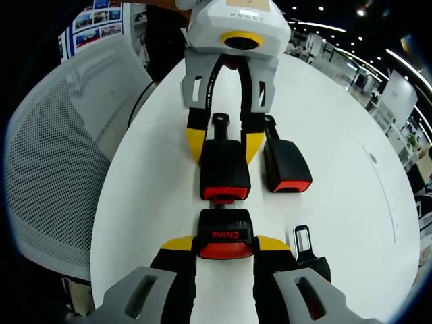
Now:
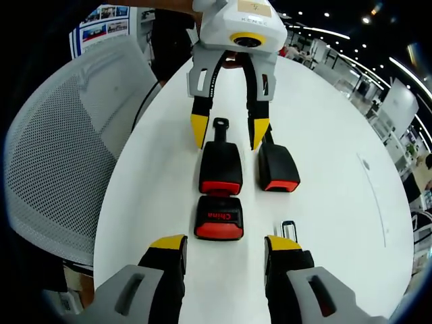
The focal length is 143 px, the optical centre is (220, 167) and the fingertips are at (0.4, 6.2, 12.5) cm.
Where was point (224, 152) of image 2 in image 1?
[226, 152]
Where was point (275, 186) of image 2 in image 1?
[285, 187]
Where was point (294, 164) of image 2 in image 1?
[304, 161]
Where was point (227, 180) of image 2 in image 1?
[233, 184]
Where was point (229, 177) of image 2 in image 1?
[235, 181]
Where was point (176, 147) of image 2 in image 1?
[173, 152]
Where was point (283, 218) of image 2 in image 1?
[295, 223]
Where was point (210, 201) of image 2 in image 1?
[213, 215]
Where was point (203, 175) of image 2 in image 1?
[204, 181]
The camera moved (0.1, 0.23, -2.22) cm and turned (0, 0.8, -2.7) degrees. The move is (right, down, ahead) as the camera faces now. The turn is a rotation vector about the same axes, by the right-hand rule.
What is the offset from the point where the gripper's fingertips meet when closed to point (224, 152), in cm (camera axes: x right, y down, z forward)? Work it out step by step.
Same point in image 1: (226, 152)
Lens distortion: small
Corrected for the turn = (226, 152) rotated by (0, -0.8, 2.7) degrees = (225, 152)
Parallax in x = 225 - 224 = 1 px, too small to triangulate
Depth by eye ~ 18.4 cm
Right of the camera = (x - centre x) * depth / focal length = (224 - 220) * 18.4 / 143 = 0.5 cm
Down from the camera = (y - centre y) * depth / focal length = (152 - 167) * 18.4 / 143 = -1.9 cm
Offset = (right, down, depth) - fingertips = (0.5, -1.9, 18.4) - (0.4, 6.2, 12.5) = (0.1, -8.1, 5.9) cm
Between the fingers? no
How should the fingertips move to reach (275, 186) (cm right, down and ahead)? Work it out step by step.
Same point in image 1: (285, 187)
Lens distortion: small
Corrected for the turn = (285, 187) rotated by (0, -0.8, 2.7) degrees = (282, 190)
Parallax in x = 282 - 275 = 7 px, too small to triangulate
Depth by eye ~ 18.0 cm
Right of the camera ~ 7.4 cm
Down from the camera ~ 2.6 cm
Offset = (right, down, depth) - fingertips = (7.4, 2.6, 18.0) - (0.4, 6.2, 12.5) = (7.0, -3.6, 5.5) cm
Between the fingers? no
